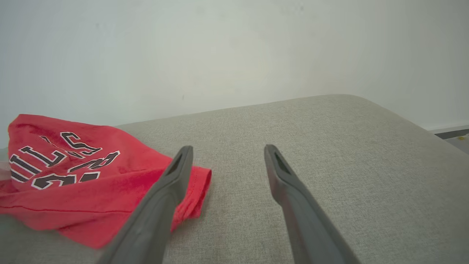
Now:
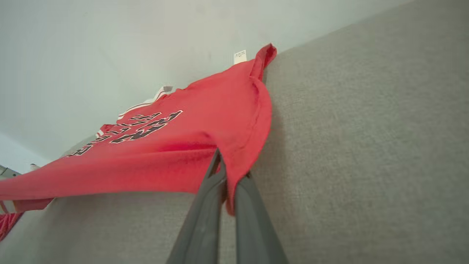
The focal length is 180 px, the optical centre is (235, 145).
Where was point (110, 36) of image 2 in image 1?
[109, 48]
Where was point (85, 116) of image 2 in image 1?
[44, 106]
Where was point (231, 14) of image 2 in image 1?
[213, 65]
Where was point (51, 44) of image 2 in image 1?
[45, 34]
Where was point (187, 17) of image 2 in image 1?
[180, 56]
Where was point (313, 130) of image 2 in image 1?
[257, 140]
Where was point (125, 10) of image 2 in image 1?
[131, 34]
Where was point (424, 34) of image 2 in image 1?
[320, 107]
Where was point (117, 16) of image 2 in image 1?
[122, 36]
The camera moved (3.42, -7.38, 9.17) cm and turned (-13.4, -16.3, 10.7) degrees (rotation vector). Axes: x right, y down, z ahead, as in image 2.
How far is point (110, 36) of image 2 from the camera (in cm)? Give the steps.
In image 1: (109, 48)
Lens distortion: small
Without the rotation = (109, 48) rotated by (13.4, 16.3, -10.7) degrees = (144, 29)
Shift in x = 144 - 110 = 34 px
Pixels from centre = 144 - 235 = -91 px
Depth = (focal length · move right - pixels from centre · move ahead) / shift = (180 · 3.42 - (-91) · 9.17) / 34 = (615.6 - (-834.47)) / 34 = 1450.07 / 34 = 42.6 cm
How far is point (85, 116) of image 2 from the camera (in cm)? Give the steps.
In image 1: (44, 106)
Lens distortion: too large to triangulate
Depth by eye ≈ 61.9 cm
